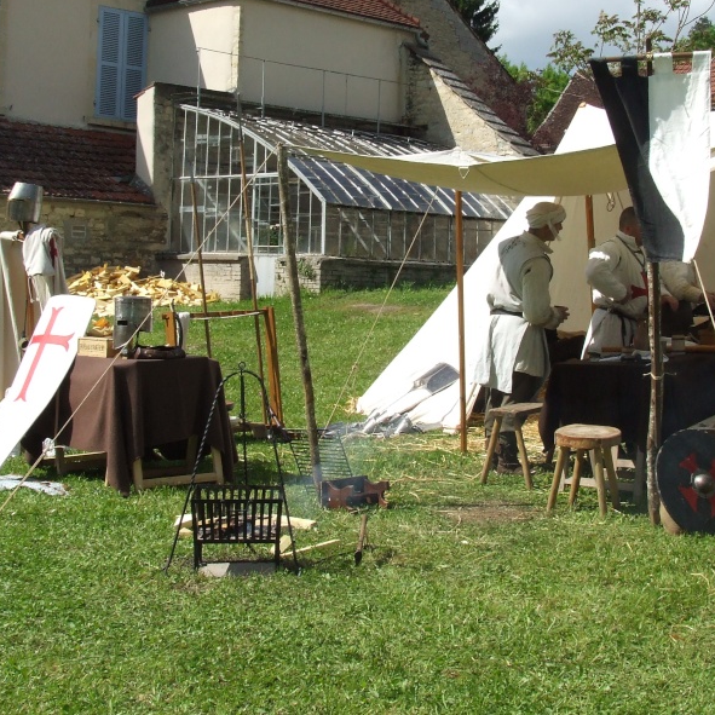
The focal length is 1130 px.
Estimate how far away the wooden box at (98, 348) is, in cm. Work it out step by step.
Endpoints: (77, 348), (114, 350)
Actual size ≈ 19.6 cm
Apparent size = √((114 - 77)² + (350 - 348)²) = 37 px
Distance = focal length × actual size / apparent size = 1130 × 19.6 / 37 = 598.6 cm
